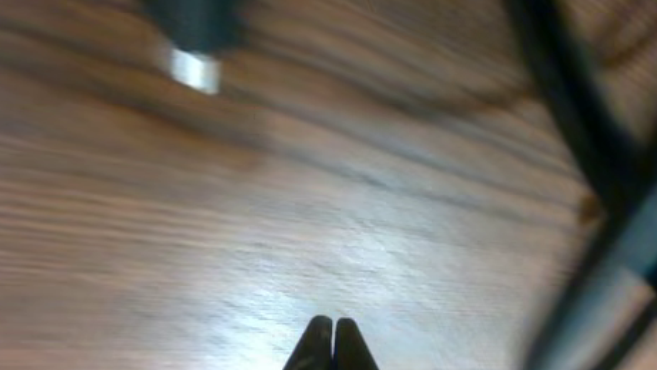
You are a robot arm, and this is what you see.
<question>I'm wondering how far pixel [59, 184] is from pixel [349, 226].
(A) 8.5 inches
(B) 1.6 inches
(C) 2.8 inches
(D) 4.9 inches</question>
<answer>C</answer>
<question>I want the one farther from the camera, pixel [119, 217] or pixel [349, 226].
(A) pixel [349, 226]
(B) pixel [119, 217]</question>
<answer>A</answer>
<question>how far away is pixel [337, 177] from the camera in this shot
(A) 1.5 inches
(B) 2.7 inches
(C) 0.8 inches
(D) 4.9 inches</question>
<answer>D</answer>
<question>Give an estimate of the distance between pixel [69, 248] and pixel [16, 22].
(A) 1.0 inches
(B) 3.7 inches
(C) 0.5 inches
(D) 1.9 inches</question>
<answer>D</answer>
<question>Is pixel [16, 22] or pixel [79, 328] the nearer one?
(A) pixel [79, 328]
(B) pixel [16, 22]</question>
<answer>B</answer>
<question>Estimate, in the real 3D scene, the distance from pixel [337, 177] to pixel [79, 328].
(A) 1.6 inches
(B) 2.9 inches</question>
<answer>B</answer>
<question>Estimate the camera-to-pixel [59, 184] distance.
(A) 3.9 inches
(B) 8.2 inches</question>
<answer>A</answer>
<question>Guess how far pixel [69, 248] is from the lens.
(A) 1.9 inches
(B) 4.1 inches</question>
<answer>B</answer>
